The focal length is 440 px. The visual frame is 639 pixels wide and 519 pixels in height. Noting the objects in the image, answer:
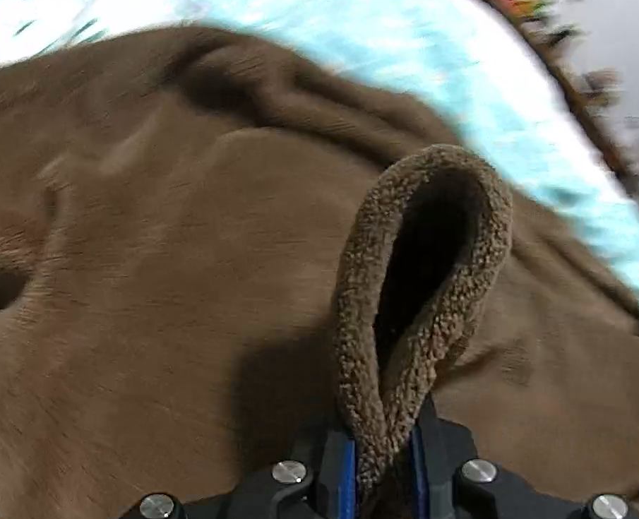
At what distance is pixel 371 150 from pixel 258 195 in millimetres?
74

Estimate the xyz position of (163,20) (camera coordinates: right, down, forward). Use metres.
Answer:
(-0.090, -0.131, 0.204)

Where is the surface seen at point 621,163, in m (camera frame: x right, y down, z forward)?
(1.575, -0.533, 1.862)

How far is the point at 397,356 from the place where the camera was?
9.6 centimetres

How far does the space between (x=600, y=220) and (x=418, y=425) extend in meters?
0.427

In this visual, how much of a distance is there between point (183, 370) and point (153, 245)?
0.135 ft

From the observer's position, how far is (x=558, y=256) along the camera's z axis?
311mm

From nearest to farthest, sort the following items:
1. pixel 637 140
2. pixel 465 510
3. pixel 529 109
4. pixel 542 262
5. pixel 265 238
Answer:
pixel 465 510 < pixel 265 238 < pixel 542 262 < pixel 529 109 < pixel 637 140

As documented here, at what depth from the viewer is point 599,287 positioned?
1.091 feet

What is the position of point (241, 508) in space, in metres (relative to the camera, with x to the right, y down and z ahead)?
(-0.015, 0.042, 0.066)

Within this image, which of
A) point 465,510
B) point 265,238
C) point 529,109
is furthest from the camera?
point 529,109

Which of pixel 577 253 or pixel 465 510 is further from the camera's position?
pixel 577 253

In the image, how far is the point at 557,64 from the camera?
1.741m

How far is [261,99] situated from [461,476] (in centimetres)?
16.8

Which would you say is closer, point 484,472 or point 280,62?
point 484,472

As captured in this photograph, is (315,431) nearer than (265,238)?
Yes

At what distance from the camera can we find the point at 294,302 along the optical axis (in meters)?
0.145

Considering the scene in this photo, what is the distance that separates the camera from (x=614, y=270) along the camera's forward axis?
382mm

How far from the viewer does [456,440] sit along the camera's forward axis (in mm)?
85

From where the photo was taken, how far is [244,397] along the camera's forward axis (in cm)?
12.2

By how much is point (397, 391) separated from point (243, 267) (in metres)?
0.073

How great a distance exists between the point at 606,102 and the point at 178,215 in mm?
2586

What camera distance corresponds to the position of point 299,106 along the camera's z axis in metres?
0.195
